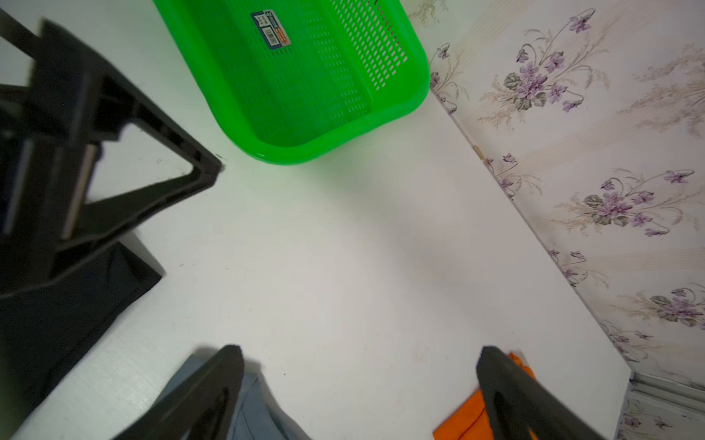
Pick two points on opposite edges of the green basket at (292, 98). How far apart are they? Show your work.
True span ≈ 25.9 cm
Opposite edges: (197, 82), (429, 82)
Apparent span = 429 - 197 = 232 px
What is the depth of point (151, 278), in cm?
25.3
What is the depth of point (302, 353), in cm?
30.2
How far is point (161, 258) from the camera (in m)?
0.267
